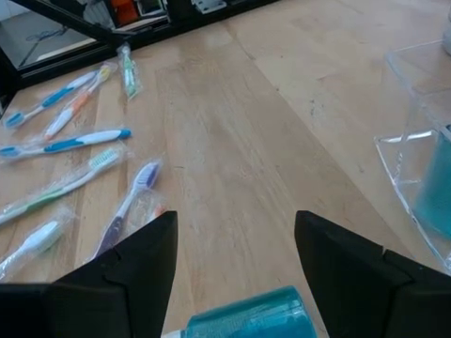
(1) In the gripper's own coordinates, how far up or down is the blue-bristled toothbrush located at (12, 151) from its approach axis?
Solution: 5.9 cm down.
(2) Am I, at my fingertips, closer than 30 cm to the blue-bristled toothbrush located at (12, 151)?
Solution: No.
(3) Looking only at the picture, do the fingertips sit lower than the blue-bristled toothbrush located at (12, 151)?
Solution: Yes.
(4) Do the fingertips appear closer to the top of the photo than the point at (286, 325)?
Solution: Yes.
